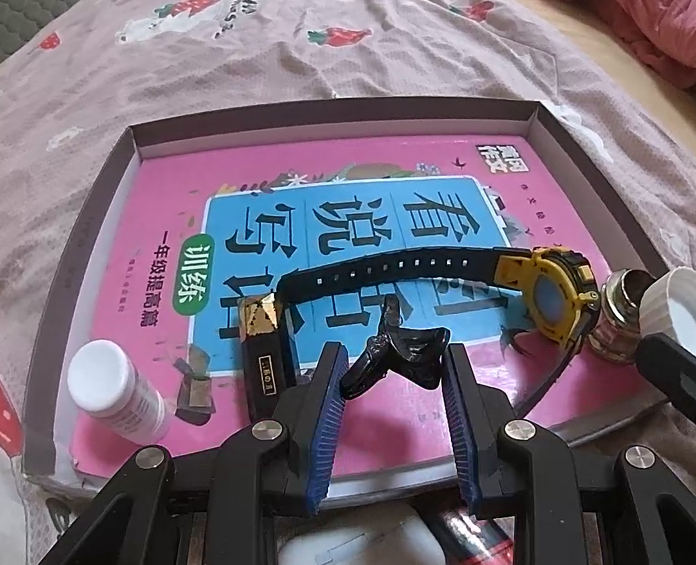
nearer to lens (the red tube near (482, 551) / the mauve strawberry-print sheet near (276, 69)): The red tube.
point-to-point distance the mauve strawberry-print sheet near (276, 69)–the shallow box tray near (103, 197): 21.4cm.
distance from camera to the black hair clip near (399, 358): 11.5cm.
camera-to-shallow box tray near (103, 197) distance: 20.3cm.
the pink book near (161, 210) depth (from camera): 22.2cm.
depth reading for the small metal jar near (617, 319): 14.8cm.
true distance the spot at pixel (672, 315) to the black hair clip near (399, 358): 11.5cm.
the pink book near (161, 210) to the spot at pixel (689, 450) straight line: 32.7cm.
